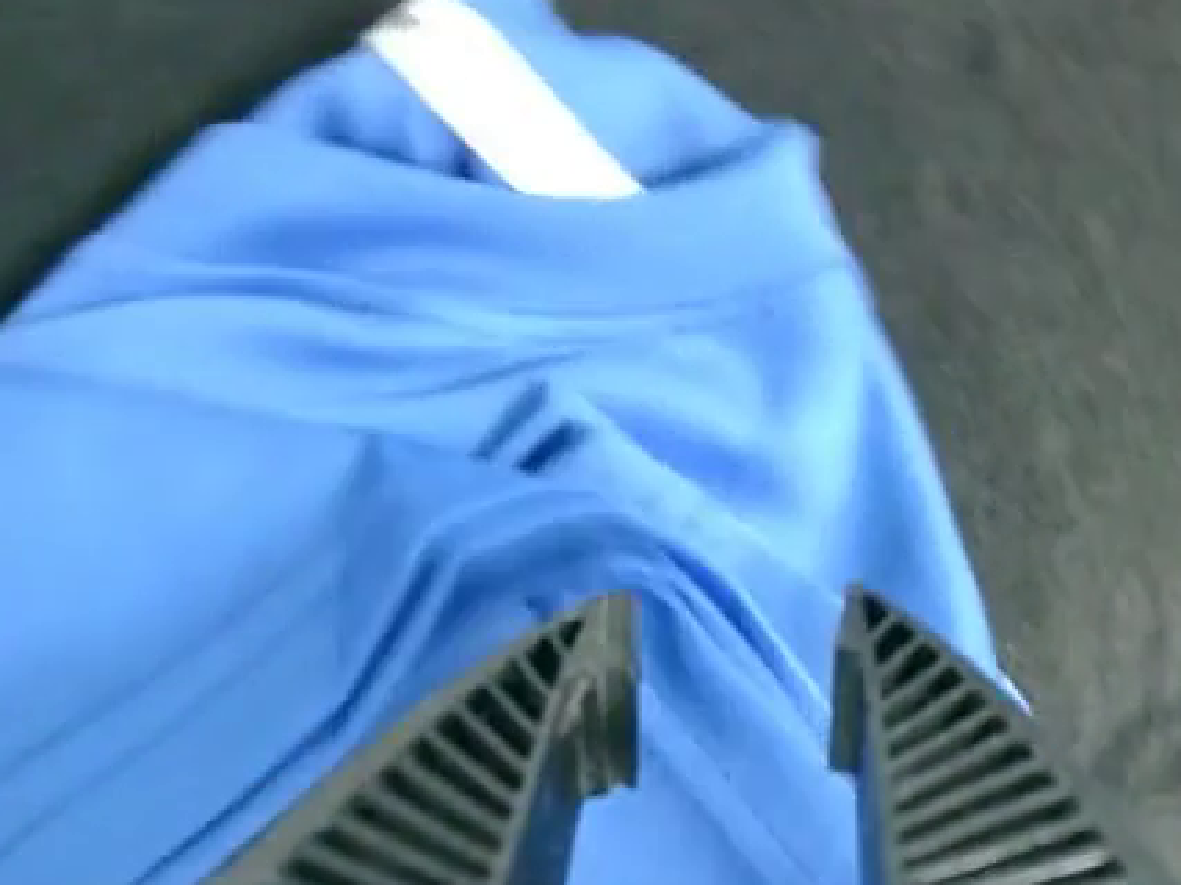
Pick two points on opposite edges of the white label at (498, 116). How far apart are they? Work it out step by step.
Real size ≈ 1.5 cm
Opposite edges: (468, 146), (541, 74)
Size in pixels = √((541 − 468)² + (146 − 74)²) = 103 px
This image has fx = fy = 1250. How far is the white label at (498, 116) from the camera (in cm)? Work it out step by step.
Distance from the camera = focal length × real size / size in pixels = 1250 × 1.5 / 103 = 18.2 cm
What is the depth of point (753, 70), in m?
0.19
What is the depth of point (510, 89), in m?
0.18
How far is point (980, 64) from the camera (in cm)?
18.9
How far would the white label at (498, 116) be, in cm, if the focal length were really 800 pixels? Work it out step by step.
Distance from the camera = focal length × real size / size in pixels = 800 × 1.5 / 103 = 11.7 cm
